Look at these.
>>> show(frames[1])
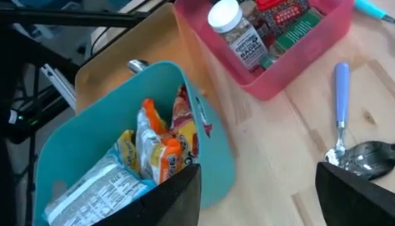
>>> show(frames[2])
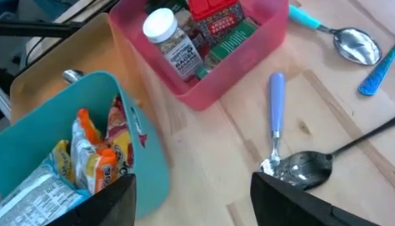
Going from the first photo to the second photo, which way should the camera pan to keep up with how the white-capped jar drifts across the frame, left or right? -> left
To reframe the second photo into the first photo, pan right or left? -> left
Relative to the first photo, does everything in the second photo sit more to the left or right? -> left
